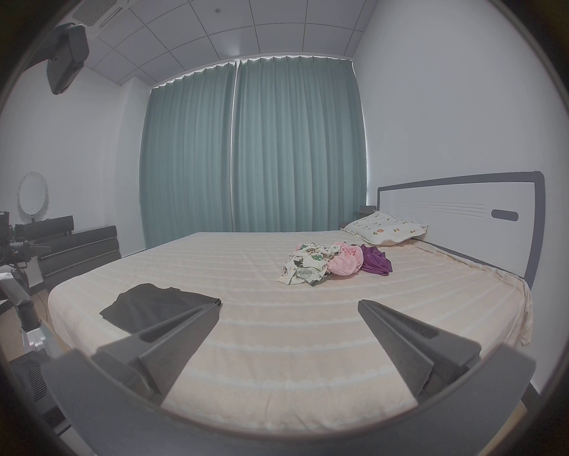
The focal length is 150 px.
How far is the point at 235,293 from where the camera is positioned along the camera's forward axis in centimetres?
46.4

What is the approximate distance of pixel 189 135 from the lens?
172.5cm

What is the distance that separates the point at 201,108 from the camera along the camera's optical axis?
164.7 centimetres

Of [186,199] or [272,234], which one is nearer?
[272,234]

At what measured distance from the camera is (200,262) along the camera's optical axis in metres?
0.711

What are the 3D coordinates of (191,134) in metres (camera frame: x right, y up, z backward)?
(-1.286, 1.298, -1.722)

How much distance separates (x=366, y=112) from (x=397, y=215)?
1386 mm

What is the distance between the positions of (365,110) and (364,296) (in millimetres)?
2169

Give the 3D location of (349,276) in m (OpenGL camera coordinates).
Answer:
(0.256, -0.186, -0.562)

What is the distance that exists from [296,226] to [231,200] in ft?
2.847

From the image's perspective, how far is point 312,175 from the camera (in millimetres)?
1788

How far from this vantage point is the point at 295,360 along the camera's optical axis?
0.228 meters

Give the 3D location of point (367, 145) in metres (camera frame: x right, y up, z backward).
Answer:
(1.039, 1.037, -1.624)

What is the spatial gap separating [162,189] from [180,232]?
2.282 feet

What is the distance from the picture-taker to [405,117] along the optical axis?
2.955 feet

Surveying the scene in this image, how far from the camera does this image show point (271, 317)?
354 mm

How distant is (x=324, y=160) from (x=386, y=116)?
86.4cm

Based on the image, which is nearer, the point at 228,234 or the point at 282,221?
the point at 228,234

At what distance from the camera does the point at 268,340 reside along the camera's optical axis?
27.9 centimetres

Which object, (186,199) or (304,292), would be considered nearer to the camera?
(304,292)

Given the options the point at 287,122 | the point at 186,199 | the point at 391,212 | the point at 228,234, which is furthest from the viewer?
the point at 186,199

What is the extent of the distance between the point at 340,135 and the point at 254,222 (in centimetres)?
155.5

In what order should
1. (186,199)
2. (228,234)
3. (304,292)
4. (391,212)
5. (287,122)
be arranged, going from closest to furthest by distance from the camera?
(304,292), (391,212), (228,234), (287,122), (186,199)
